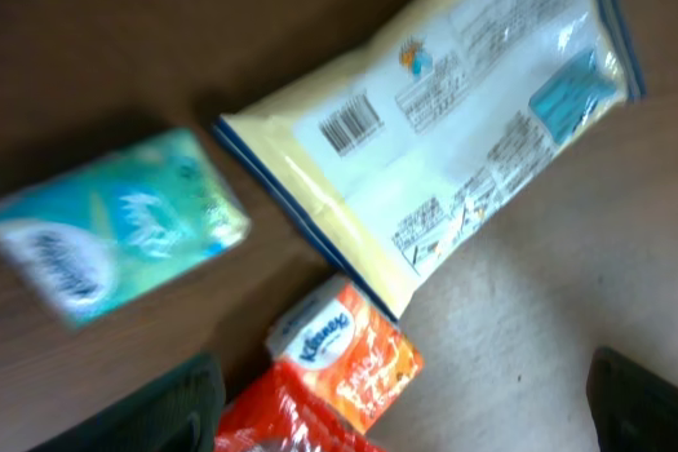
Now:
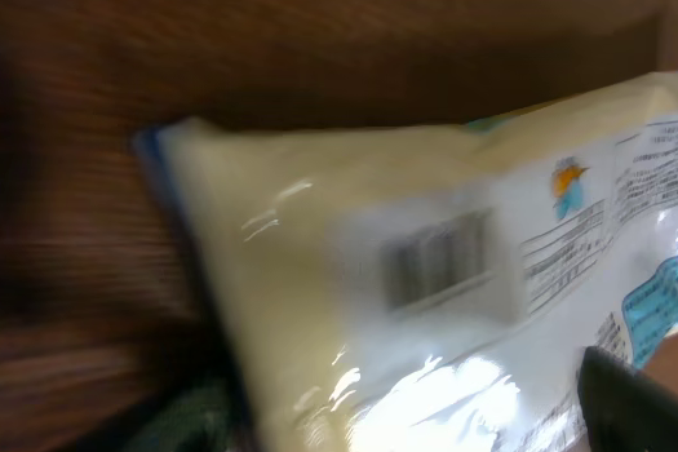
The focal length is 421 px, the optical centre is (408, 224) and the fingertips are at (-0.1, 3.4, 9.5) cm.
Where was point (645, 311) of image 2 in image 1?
[553, 101]
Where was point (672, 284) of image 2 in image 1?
[584, 73]
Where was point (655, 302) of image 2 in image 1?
[561, 92]
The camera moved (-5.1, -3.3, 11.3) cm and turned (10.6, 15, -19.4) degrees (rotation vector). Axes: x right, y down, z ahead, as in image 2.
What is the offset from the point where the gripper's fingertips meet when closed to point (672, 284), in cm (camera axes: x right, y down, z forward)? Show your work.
In image 1: (584, 73)
Lens distortion: small
Without the rotation = (584, 73) rotated by (-10.6, -15, 19.4) degrees = (485, 205)
Shift in x = 485 − 672 = -187 px
Pixels from centre = 485 − 408 = 77 px
Depth = (focal length × move right − pixels from centre × move ahead) ÷ shift = (421 × (-5.1) − 77 × 11.3) ÷ (-187) = (-2147.1 − 870.1) ÷ (-187) = -3017.2 ÷ (-187) = 16.1 cm
Right of the camera = (x − centre x) × depth ÷ focal length = (672 − 408) × 16.1 ÷ 421 = 10.1 cm
Down from the camera = (y − centre y) × depth ÷ focal length = (284 − 224) × 16.1 ÷ 421 = 2.3 cm
Offset = (right, down, depth) − fingertips = (10.1, 2.3, 16.1) − (-0.1, 3.4, 9.5) = (10.2, -1.1, 6.6) cm
Would the fingertips close on that exact spot? no
